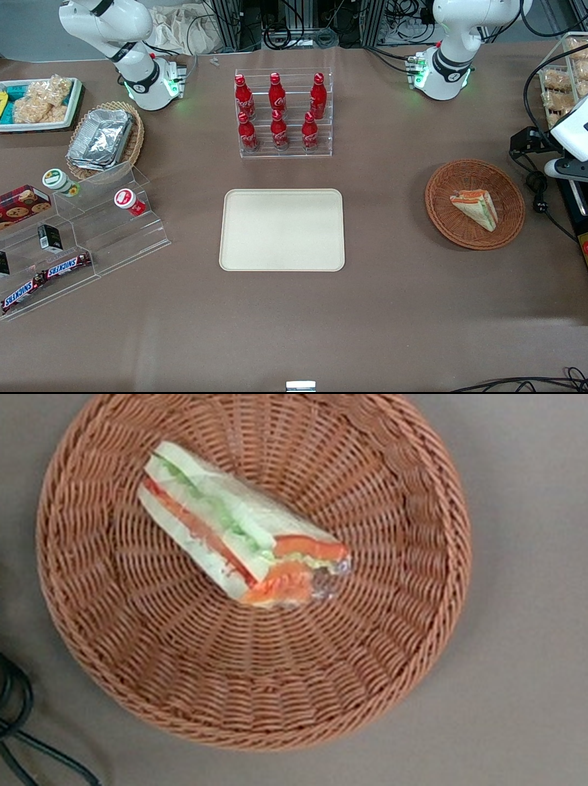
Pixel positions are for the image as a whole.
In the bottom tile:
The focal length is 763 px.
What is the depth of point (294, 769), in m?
0.619
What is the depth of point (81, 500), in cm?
52.4
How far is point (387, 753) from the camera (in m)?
0.614
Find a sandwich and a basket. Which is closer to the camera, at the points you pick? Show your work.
Sandwich: at (239, 530), depth ≈ 45.4 cm
Basket: at (365, 428), depth ≈ 52.4 cm
Comparison: 45.4 < 52.4
Closer to the camera: sandwich
